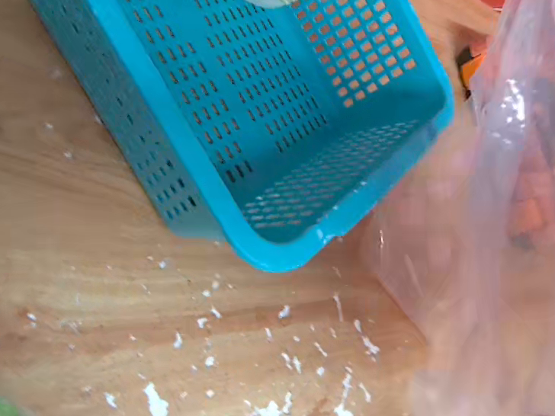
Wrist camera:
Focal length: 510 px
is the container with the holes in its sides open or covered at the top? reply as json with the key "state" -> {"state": "open"}
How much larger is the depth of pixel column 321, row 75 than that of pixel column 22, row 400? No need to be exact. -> 0.17 meters
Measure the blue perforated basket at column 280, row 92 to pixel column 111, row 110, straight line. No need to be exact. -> 0.15 meters
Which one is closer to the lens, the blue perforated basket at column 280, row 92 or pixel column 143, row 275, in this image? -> pixel column 143, row 275
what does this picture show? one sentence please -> a blue perforated plastic basket on a wooden surface littered with white bits, next to some clear pinkish plastic.
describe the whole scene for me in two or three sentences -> a blue plastic basket with lots of small holes sits on a light wooden surface. small white scraps are scattered over the wood in front of it. on the right there's a crinkly, see-through pinkish plastic bag or sheet, with some orange showing through or behind it.
